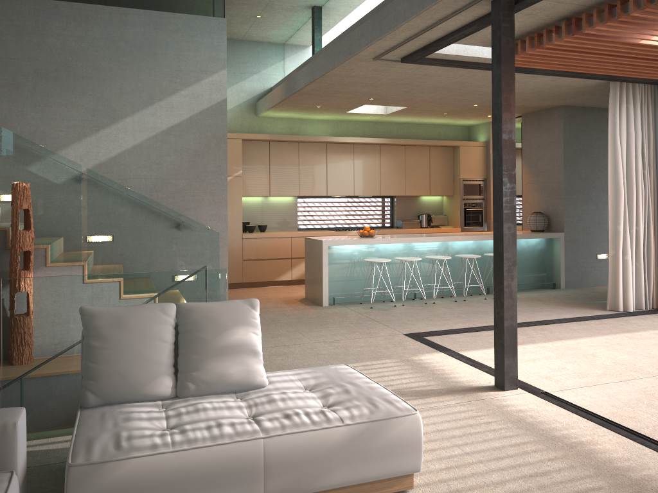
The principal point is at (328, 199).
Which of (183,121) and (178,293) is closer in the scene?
(178,293)

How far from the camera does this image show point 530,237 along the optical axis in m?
8.89

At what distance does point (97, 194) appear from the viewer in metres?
5.50

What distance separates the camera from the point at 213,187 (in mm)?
7205

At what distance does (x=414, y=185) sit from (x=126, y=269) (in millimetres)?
6375

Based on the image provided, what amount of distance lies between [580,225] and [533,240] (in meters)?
0.85

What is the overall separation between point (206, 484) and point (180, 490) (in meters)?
0.11

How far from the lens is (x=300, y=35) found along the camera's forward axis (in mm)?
9374

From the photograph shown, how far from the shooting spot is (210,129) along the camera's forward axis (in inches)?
283

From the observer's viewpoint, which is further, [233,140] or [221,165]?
[233,140]

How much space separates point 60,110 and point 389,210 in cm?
640

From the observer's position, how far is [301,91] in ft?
25.7

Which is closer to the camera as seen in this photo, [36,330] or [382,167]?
[36,330]

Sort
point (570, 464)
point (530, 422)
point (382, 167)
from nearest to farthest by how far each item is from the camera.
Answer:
point (570, 464) → point (530, 422) → point (382, 167)

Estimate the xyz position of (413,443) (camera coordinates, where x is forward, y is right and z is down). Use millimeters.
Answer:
(2725, 406, 1177)

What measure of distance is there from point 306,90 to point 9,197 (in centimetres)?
396

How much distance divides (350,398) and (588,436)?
157cm

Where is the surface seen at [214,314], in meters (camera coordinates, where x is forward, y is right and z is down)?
(3.13, -0.63, 0.64)

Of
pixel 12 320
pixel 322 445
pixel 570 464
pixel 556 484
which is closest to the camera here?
pixel 322 445

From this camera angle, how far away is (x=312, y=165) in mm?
10056

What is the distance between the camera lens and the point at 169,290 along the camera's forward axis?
368cm

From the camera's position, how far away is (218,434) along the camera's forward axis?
8.14 ft

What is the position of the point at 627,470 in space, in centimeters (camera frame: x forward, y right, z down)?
(298, 156, 142)
